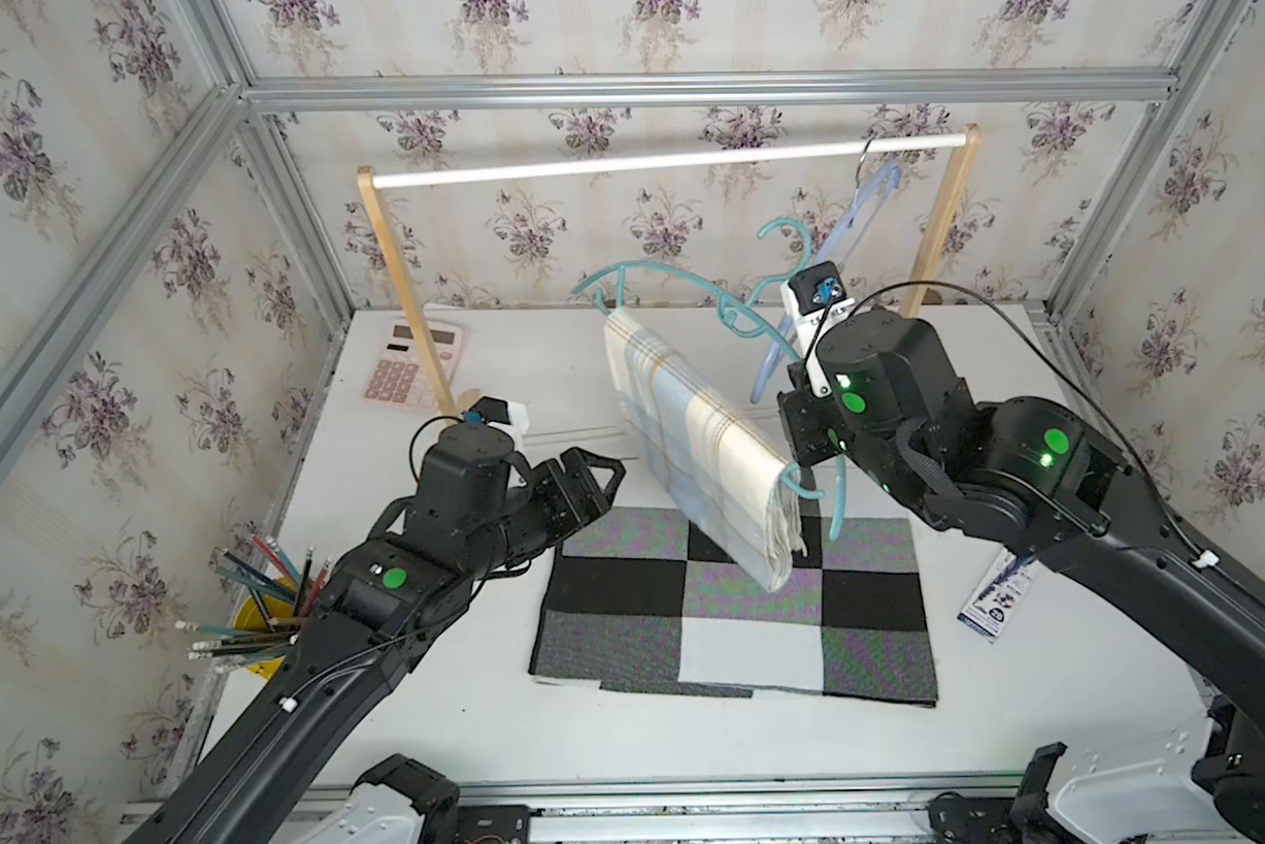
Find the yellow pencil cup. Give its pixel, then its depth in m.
(261, 602), 0.802 m
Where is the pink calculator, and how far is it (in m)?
(398, 377), 1.117 m
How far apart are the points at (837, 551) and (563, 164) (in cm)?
57.4
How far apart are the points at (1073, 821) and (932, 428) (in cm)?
42.0
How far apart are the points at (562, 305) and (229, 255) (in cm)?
48.5
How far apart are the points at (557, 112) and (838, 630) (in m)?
0.76
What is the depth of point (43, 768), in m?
0.68
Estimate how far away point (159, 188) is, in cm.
80.4
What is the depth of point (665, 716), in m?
0.85
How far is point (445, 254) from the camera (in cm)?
119.6
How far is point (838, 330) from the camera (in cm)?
47.2
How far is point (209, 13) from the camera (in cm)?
87.4
